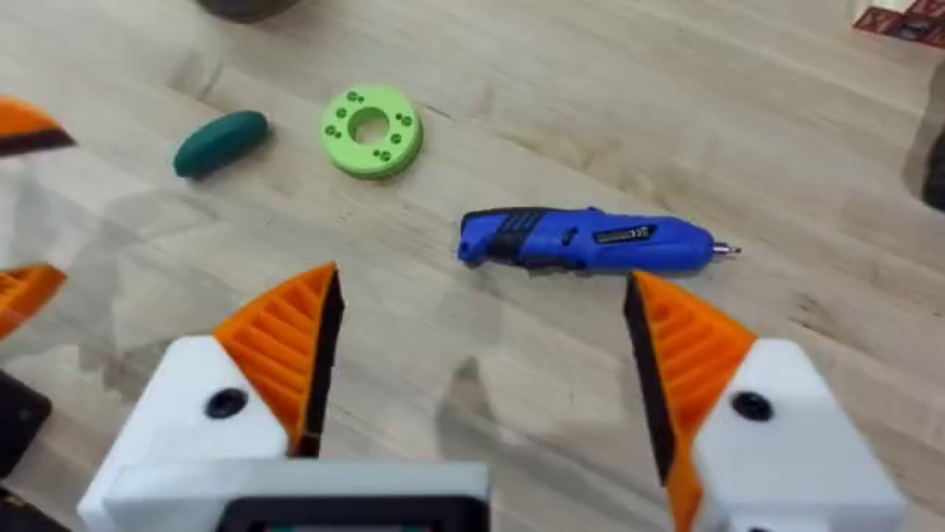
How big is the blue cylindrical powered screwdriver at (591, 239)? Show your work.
Actual span ≈ 19.9 cm
Endpoints: (459, 239), (713, 239)
Span in the image = 713 - 459 = 254 px
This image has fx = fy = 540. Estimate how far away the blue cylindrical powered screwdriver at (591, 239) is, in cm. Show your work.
Distance from the camera = focal length · actual span / span in the image = 540 · 19.9 / 254 = 42.3 cm
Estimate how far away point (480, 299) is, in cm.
45.8
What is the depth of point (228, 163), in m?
0.50
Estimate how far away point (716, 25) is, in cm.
51.7
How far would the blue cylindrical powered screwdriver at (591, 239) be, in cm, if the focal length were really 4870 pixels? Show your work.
Distance from the camera = focal length · actual span / span in the image = 4870 · 19.9 / 254 = 381.5 cm
